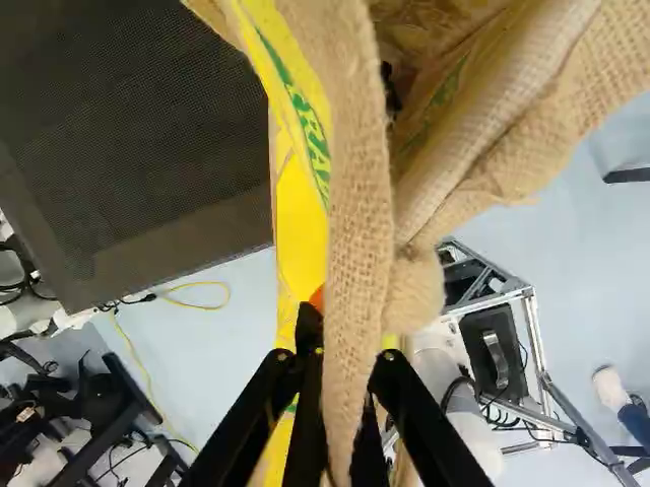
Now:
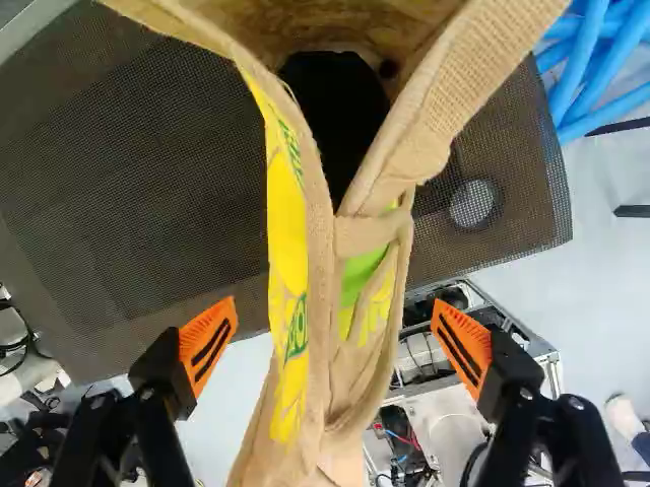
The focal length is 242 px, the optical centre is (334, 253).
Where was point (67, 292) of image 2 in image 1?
[61, 216]
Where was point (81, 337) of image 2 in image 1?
[74, 262]
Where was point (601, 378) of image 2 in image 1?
[588, 350]
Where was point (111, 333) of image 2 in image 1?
[101, 257]
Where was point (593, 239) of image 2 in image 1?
[582, 206]
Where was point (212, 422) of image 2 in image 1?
[206, 387]
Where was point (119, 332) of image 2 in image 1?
[109, 255]
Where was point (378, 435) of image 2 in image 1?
hidden
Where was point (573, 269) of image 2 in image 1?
[561, 236]
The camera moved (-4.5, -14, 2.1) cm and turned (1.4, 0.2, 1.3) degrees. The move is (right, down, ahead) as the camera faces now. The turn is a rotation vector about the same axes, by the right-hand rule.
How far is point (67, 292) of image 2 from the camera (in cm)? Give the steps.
Same point in image 1: (61, 216)
Lens distortion: too large to triangulate
Depth ≈ 49.8 cm
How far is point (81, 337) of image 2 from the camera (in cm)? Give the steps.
Same point in image 1: (74, 262)
Lens distortion: too large to triangulate
Depth ≈ 52.6 cm
